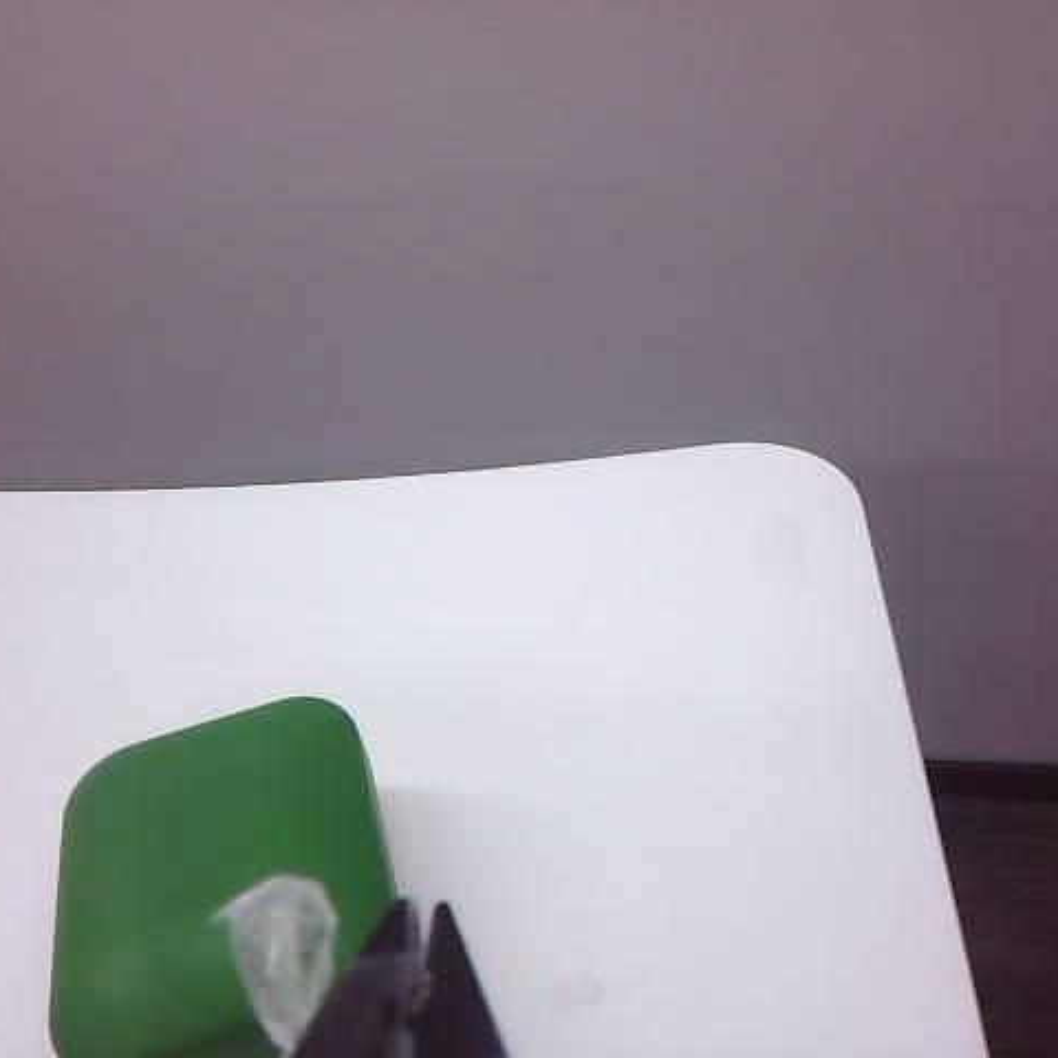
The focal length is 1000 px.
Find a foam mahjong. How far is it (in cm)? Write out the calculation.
Position in the image: (201, 873)
Endpoints: (60, 877), (391, 877)
Span in pixels = 391 - 60 = 331 px
Actual span ~ 8.6 cm
Distance = focal length * actual span / span in pixels = 1000 * 8.6 / 331 = 26.0 cm
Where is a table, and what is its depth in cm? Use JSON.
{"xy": [635, 704], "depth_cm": 36.7}
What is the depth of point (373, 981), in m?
0.083
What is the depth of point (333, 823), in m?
0.268
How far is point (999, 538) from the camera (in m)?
0.862
